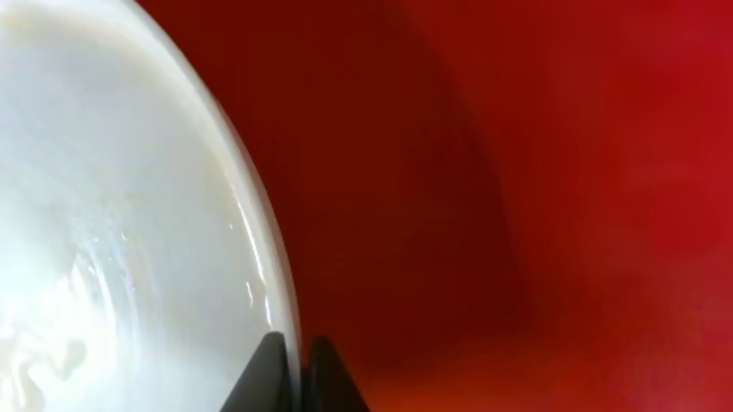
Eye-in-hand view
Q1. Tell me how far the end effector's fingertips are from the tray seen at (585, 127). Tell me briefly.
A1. Estimated at 6.6 cm.

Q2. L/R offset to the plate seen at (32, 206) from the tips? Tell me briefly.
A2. Close to 6.4 cm to the left.

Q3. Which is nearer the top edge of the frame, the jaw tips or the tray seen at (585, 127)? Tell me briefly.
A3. The tray seen at (585, 127) is nearer the top of the frame than the jaw tips.

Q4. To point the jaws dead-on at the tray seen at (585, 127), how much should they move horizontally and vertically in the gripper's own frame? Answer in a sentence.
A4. Shift 5.0 cm to the right and 4.2 cm up.

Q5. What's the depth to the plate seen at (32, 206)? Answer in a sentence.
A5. It's 12.4 cm away.

